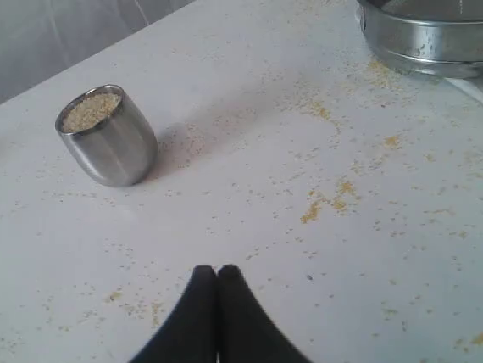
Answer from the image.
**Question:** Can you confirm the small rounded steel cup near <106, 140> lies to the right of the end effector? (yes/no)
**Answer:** No.

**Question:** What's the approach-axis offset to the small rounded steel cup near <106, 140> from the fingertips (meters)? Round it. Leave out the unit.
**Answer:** 0.23

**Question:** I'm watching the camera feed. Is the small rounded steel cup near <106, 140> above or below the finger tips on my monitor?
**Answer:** Above.

